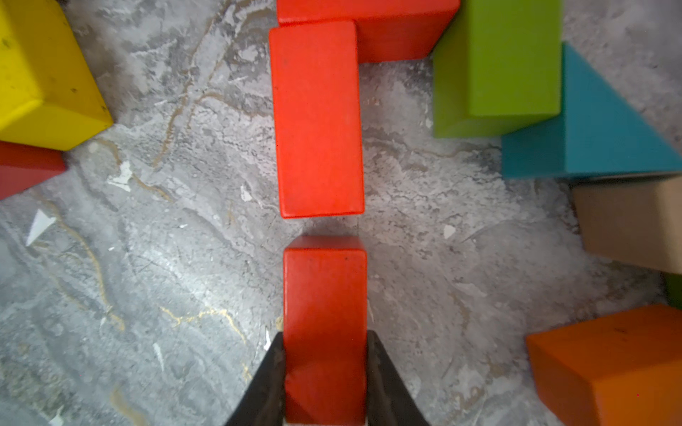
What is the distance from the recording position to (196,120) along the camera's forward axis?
111mm

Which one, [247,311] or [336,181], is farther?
[247,311]

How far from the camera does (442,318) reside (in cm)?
11.1

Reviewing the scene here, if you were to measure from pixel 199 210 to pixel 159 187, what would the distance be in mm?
22

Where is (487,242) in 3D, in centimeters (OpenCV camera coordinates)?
(7.3, 1.4, 10.8)

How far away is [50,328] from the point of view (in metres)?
0.119

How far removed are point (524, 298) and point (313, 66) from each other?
12.9 cm

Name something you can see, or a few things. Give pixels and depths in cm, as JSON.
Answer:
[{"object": "tabletop", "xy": [147, 258], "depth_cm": 11.5}, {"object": "red brick", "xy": [324, 287], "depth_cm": 7.9}]

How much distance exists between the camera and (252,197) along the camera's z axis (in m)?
0.112

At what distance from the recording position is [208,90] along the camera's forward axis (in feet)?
0.360

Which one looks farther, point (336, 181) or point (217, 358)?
point (217, 358)

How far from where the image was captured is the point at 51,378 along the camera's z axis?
0.120m

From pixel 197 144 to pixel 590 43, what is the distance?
17.8 cm

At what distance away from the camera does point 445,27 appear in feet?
0.283

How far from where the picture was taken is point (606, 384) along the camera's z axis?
3.26 inches

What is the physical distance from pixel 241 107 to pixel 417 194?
0.089 m

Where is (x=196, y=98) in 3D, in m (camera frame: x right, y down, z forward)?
(-0.060, -0.048, 0.110)
